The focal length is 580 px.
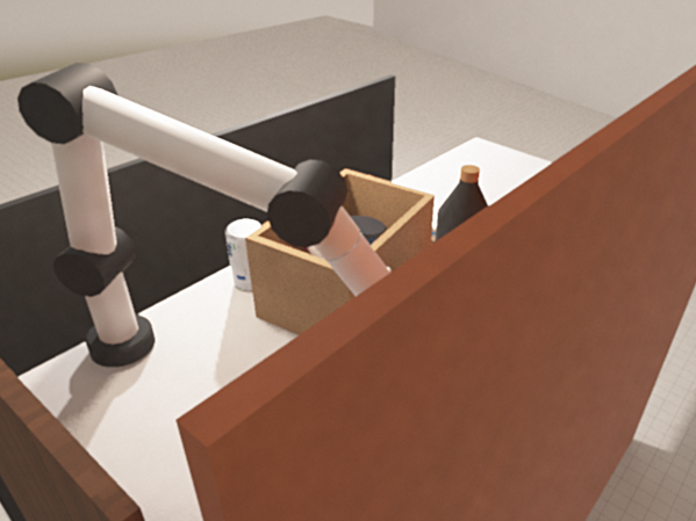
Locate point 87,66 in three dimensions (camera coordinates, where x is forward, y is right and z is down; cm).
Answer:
(76.6, -32.4, -24.4)

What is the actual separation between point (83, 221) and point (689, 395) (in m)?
2.009

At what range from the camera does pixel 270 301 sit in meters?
1.017

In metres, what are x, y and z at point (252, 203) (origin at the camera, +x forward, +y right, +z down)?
(0.716, -0.113, -0.069)

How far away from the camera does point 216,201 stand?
153.7cm

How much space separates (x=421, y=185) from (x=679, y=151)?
2.806ft

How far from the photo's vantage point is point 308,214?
675mm

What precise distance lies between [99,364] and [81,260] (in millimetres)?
202

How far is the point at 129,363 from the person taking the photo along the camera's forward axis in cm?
96.8

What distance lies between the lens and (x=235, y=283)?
112.8 centimetres

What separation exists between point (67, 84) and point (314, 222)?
0.337m

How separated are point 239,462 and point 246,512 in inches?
1.31

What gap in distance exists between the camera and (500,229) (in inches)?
13.59

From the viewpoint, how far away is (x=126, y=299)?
94.2cm

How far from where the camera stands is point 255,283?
1.015 metres

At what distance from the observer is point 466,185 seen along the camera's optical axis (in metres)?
0.854

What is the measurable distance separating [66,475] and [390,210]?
0.768 m

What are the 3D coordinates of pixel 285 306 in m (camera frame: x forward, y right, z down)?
(1.002, -0.105, 0.079)
